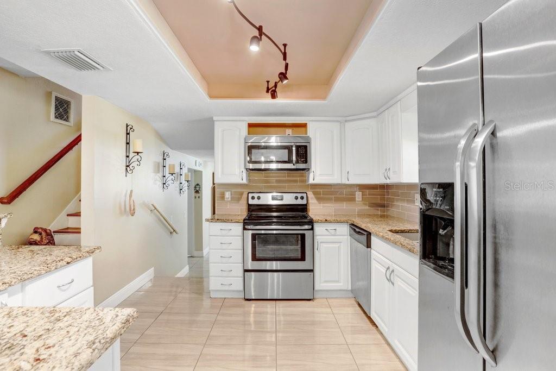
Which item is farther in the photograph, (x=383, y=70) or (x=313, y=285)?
(x=313, y=285)

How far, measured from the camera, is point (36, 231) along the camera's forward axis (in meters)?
2.63

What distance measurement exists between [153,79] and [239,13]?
1074mm

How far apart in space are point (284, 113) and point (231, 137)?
28.6 inches

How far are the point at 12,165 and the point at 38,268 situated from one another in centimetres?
220

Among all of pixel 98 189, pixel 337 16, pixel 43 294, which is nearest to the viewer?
pixel 43 294

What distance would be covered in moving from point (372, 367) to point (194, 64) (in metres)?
2.84

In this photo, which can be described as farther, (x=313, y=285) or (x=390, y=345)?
(x=313, y=285)

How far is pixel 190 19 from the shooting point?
6.26ft

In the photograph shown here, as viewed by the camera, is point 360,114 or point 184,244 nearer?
point 360,114

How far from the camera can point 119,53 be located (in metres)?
1.93

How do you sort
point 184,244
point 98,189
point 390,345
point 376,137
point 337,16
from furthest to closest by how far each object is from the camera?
point 184,244, point 376,137, point 98,189, point 390,345, point 337,16

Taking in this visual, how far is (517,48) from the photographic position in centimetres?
69

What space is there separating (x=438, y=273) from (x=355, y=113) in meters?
2.69

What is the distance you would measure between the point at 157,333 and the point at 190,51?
7.94ft

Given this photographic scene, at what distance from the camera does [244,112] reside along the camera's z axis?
3.36 metres

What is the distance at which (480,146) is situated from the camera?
73 centimetres

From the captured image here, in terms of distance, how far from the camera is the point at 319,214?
3744 millimetres

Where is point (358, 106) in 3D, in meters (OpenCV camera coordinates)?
(0.88, -0.88, 3.13)

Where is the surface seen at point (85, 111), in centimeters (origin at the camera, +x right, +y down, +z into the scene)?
(-191, -74, 281)

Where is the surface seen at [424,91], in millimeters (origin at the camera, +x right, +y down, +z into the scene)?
(574, -367, 1107)

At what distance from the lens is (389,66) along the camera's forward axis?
2.12 meters

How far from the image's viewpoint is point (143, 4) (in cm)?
155
